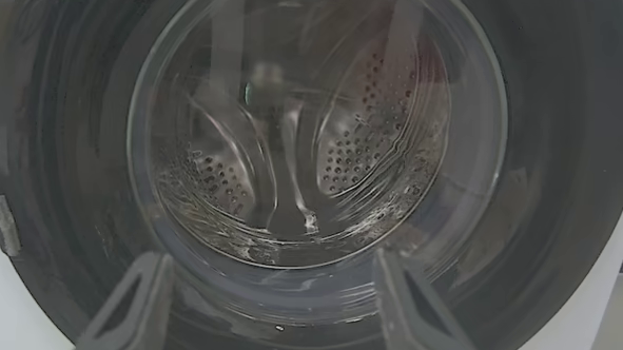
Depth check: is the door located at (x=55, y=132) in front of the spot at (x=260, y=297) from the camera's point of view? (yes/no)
Yes.
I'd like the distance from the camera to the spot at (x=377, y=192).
The depth is 494 mm.
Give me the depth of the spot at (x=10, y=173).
It's roughly 350 mm from the lens.
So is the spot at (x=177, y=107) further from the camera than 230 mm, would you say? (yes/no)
Yes.
